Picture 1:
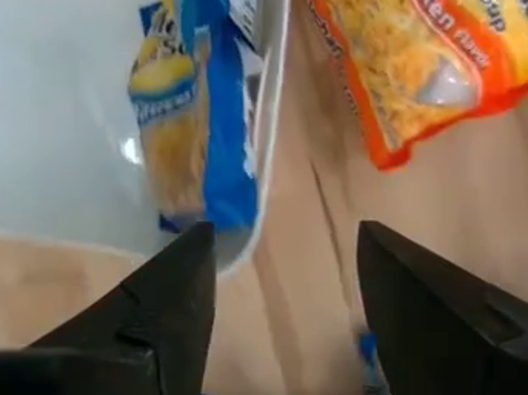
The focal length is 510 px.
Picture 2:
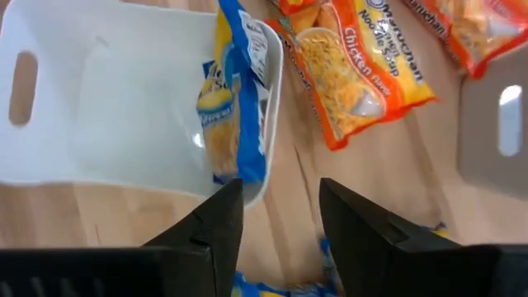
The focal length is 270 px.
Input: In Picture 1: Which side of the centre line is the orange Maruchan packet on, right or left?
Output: Right
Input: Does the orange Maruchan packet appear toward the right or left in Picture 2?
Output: Right
